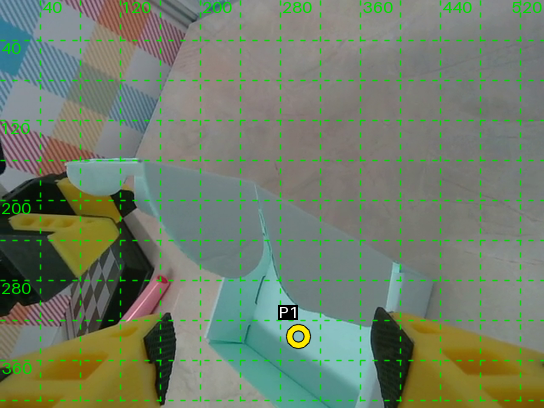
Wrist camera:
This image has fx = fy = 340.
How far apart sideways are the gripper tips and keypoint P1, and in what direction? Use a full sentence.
Taken left-right from the claw, keypoint P1 is located 22mm right.

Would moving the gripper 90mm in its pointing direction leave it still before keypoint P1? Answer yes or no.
yes

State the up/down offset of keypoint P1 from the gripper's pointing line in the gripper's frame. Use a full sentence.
To line the gripper up with keypoint P1 in its own frame, it must move 132mm down.

